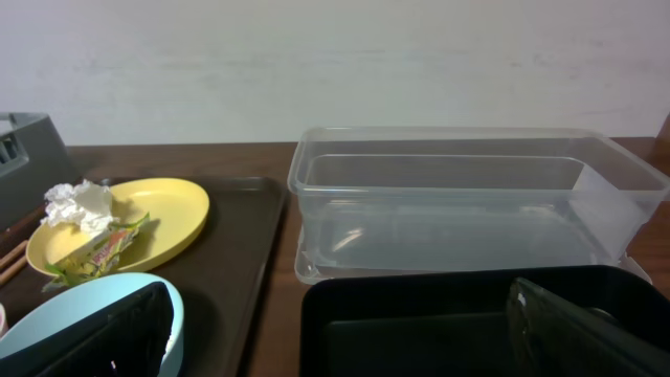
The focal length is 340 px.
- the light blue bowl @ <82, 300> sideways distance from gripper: left by 19.1 centimetres
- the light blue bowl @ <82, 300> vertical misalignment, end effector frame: down by 11.4 centimetres
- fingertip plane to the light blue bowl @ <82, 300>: 12.4 centimetres
